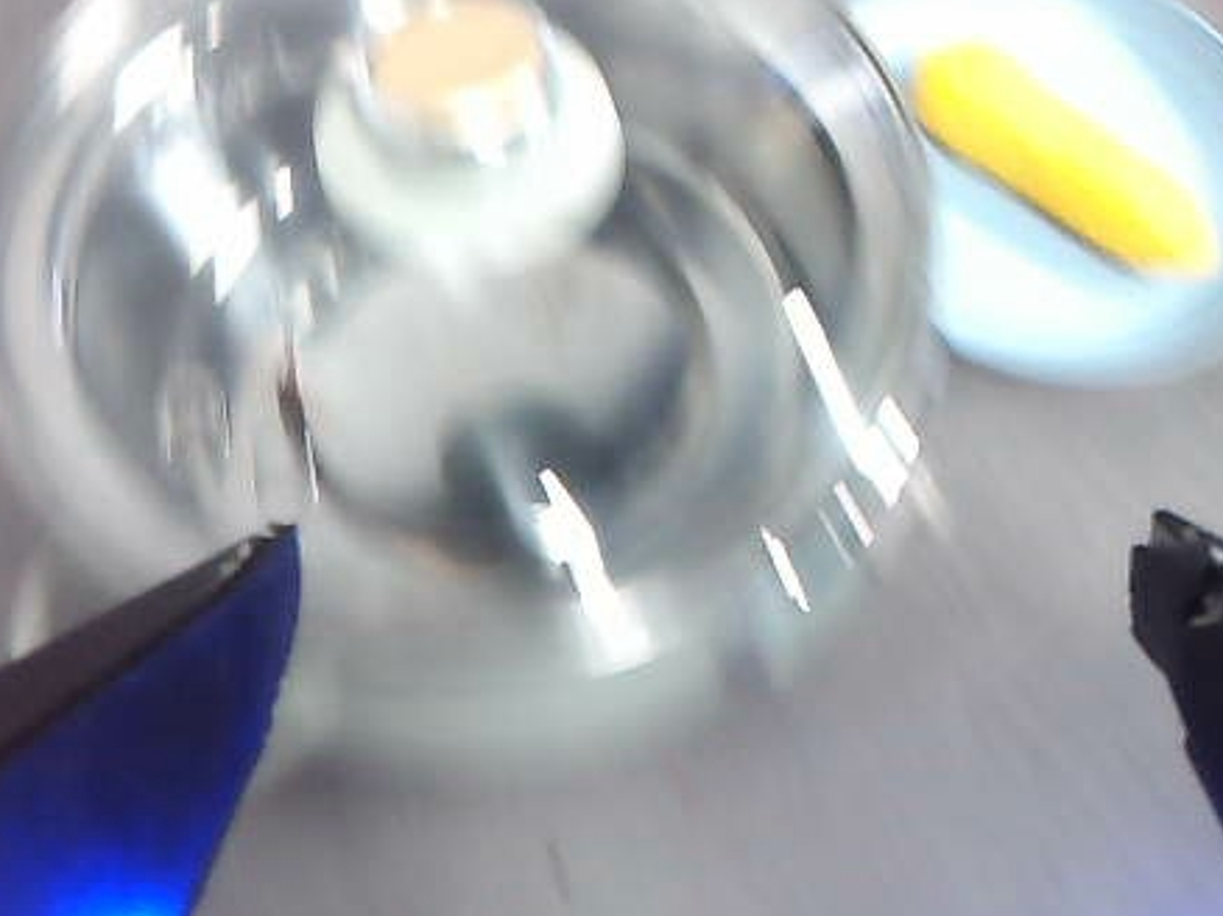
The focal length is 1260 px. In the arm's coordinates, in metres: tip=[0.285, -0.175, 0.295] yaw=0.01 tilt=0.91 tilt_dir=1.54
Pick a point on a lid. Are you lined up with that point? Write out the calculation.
Lid: at (450, 191)
Where the gripper would land if lowered straight down: (676, 903)
Offset right in the image ≈ -0.057 m
Offset up in the image ≈ 0.128 m
Image right, in the arm's axes = (cos(yaw), sin(yaw)) = (cos(0.01), sin(0.01)) = (1.000, 0.010)
Image up, in the arm's axes = (-sin(yaw), cos(yaw)) = (-0.010, 1.000)
Move = offset right * image right + offset up * image up = -0.057 * (1.000, 0.010) + 0.128 * (-0.010, 1.000) = (-0.058, 0.127) m
New position = tip + move = (0.285, -0.175) + (-0.058, 0.127) = (0.227, -0.048) m
Distance to move = sqrt((-0.058)^2 + 0.127^2) = 0.140 m
Lined up (within 0.02 m)? 0.140 >= 0.02, so no
